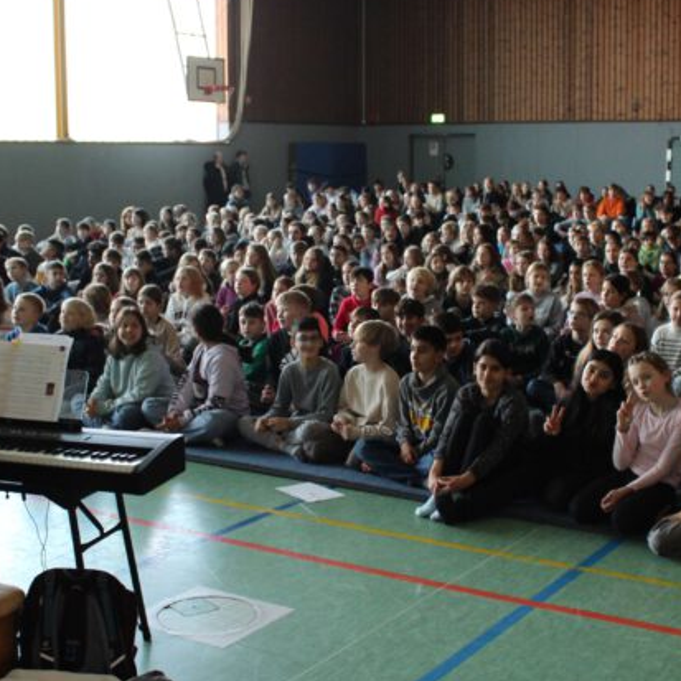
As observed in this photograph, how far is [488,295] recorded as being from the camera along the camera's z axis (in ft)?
29.9

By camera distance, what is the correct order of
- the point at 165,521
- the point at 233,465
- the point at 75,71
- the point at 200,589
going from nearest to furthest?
the point at 200,589 < the point at 165,521 < the point at 233,465 < the point at 75,71

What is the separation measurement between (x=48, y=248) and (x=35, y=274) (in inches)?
16.7

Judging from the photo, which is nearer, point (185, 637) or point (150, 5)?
point (185, 637)

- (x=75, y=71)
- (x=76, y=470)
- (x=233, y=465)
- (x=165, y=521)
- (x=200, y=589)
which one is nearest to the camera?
(x=76, y=470)

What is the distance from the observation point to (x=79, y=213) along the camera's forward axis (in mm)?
21069

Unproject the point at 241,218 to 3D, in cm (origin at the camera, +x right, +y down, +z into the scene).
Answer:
(-158, -195, 1838)

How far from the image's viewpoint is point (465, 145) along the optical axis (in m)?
25.3

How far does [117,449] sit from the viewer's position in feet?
15.3

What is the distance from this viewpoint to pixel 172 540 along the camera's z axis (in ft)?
20.7

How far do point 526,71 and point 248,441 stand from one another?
703 inches

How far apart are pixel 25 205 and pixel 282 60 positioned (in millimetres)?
7506

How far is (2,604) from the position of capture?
4.01m

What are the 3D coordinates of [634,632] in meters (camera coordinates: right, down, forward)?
(1.27, 1.26, 4.94)

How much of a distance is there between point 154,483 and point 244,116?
2046 cm

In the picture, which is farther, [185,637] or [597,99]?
[597,99]

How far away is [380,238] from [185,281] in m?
5.28

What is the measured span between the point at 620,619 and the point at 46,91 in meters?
17.2

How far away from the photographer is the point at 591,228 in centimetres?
1497

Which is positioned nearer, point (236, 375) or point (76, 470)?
point (76, 470)

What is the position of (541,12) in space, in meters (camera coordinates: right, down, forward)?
(4.18, -6.82, 24.00)

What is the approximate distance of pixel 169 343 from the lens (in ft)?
30.2

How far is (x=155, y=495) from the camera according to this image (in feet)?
23.6
